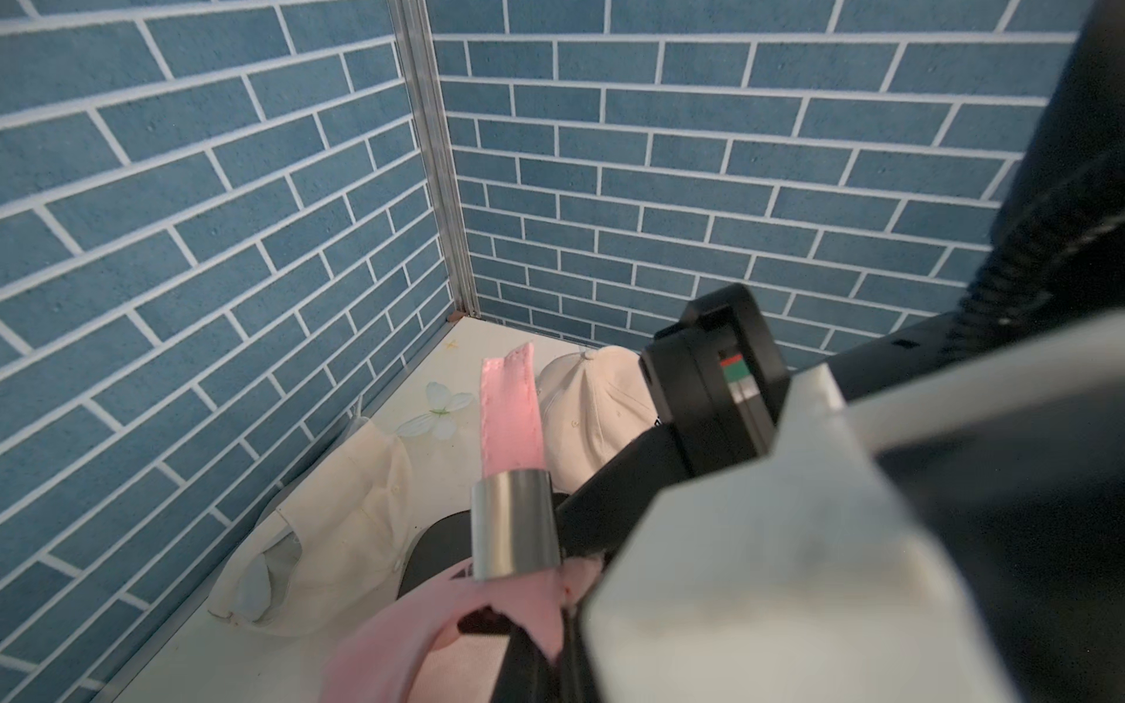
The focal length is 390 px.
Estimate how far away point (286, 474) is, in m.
0.513
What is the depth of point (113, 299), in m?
0.320
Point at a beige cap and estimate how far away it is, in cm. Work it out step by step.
Location: (322, 550)
Endpoints: (281, 502), (370, 591)
Size in the image = sqrt((370 - 281)**2 + (591 - 502)**2) = 126 px
True size ~ 11.7 cm
Distance = focal length * true size / size in the image = 390 * 11.7 / 126 = 36.2 cm
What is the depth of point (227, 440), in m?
0.433
